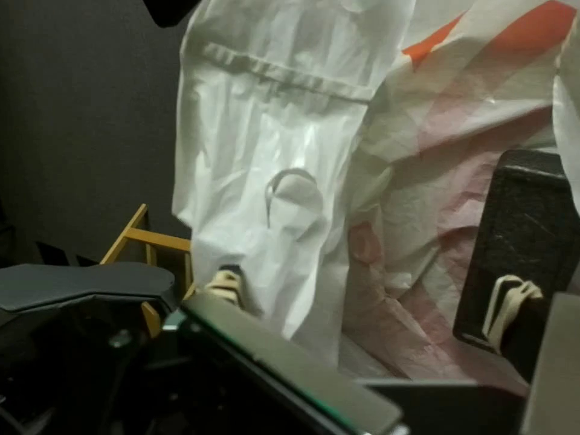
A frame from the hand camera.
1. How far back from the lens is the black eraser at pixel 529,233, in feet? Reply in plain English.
Roughly 0.7 ft.
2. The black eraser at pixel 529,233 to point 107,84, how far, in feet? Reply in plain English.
Straight line: 7.5 ft.
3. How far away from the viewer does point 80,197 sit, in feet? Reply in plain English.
I'd estimate 9.1 ft.
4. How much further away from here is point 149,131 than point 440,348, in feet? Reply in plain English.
That's about 5.9 ft.
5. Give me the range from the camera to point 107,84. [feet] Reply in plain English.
I'd estimate 7.1 ft.
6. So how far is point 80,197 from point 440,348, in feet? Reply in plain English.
They're about 9.3 ft apart.
